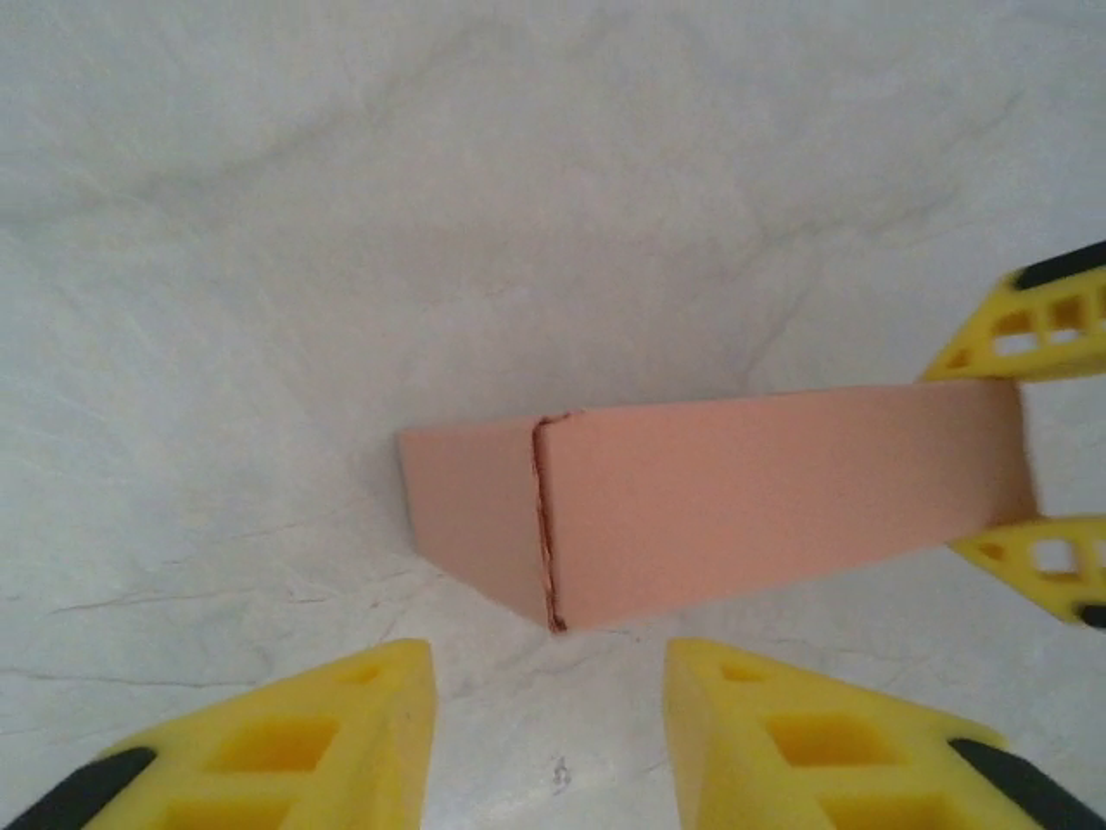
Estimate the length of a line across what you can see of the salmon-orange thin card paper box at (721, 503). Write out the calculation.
True size ≈ 3.9 cm
Endpoints: (710, 401), (731, 593)
Size in pixels = sqrt((731 - 710)^2 + (593 - 401)^2) = 193 px
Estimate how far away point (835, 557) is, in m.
0.148
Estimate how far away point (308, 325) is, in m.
0.210
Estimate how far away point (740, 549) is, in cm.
13.7
